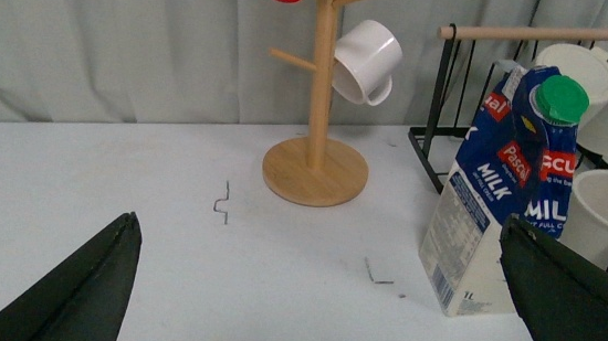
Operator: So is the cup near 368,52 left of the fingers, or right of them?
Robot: Right.
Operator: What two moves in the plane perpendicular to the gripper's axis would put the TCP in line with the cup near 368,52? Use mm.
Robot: Right: 91 mm, down: 92 mm.
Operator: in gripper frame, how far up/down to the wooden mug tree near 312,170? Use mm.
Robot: Down: 233 mm.
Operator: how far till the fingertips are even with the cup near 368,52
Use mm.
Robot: ~350 mm.
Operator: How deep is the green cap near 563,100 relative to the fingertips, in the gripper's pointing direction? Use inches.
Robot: ~6.5 in.
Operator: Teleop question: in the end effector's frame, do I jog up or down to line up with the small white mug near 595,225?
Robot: Down.
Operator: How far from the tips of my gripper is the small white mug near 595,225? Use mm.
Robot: ~355 mm.
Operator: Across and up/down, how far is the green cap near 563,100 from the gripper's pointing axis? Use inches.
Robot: Right: 6.8 in, down: 2.1 in.
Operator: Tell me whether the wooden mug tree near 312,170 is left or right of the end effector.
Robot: Right.
